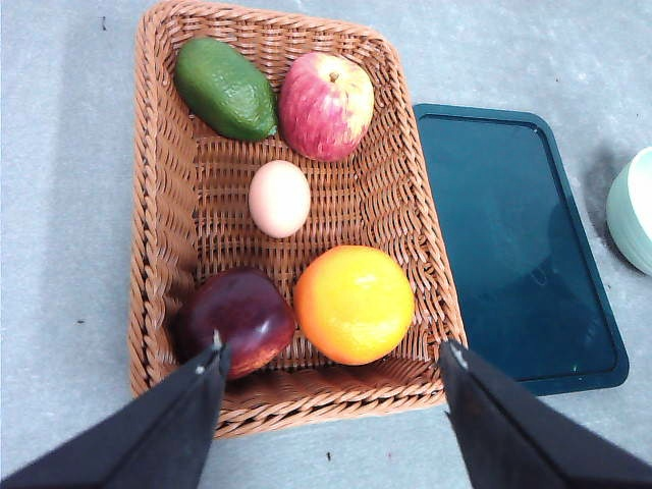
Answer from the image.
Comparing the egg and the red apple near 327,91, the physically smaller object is the egg.
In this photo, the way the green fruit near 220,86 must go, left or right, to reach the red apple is right.
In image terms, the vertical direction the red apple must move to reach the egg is down.
